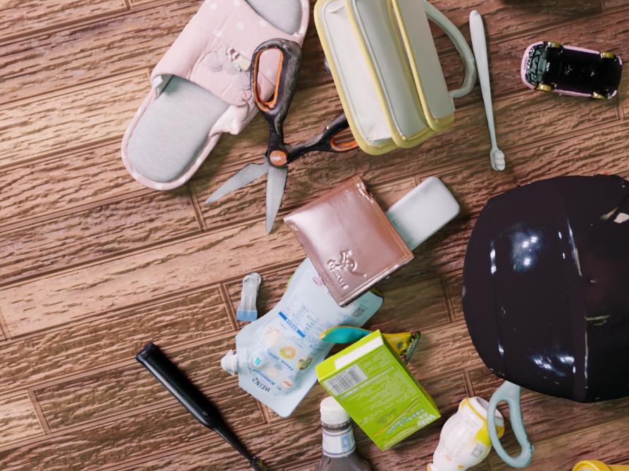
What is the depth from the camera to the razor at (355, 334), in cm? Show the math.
Opposite edges: (319, 336), (417, 343)
Actual size across the view ≈ 11.4 cm
Size in the image = √((417 − 319)² + (343 − 336)²) = 98 px
Focal length ≈ 650 px
Distance = focal length × actual size / size in the image = 650 × 11.4 / 98 = 75.6 cm
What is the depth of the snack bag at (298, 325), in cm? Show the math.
Opposite edges: (373, 291), (273, 410)
Actual size across the view ≈ 18.1 cm
Size in the image = √((373 − 273)² + (410 − 291)²) = 155 px
Distance = focal length × actual size / size in the image = 650 × 18.1 / 155 = 75.9 cm
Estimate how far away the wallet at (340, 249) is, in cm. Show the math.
Opposite edges: (319, 196), (377, 283)
Actual size across the view ≈ 11.5 cm
Size in the image = √((377 − 319)² + (283 − 196)²) = 105 px
Distance = focal length × actual size / size in the image = 650 × 11.5 / 105 = 71.2 cm
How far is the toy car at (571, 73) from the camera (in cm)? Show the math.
Opposite edges: (521, 62), (621, 78)
Actual size across the view ≈ 11.3 cm
Size in the image = √((621 − 521)² + (78 − 62)²) = 101 px
Distance = focal length × actual size / size in the image = 650 × 11.3 / 101 = 72.7 cm
